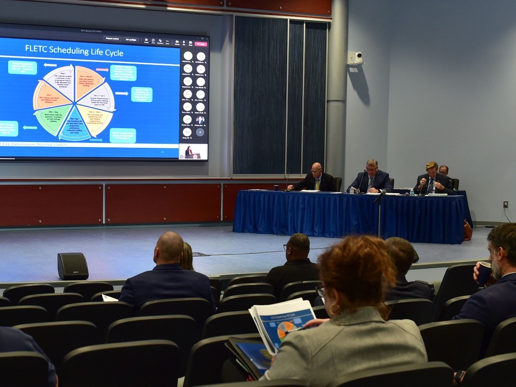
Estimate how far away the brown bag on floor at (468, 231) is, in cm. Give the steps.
Endpoints: (466, 219), (465, 241)
Actual span ≈ 28.9 cm
Apparent span = √((466 - 465)² + (241 - 219)²) = 22 px
Focal length ≈ 620 px
Depth = focal length × actual span / apparent span = 620 × 28.9 / 22 = 814.5 cm
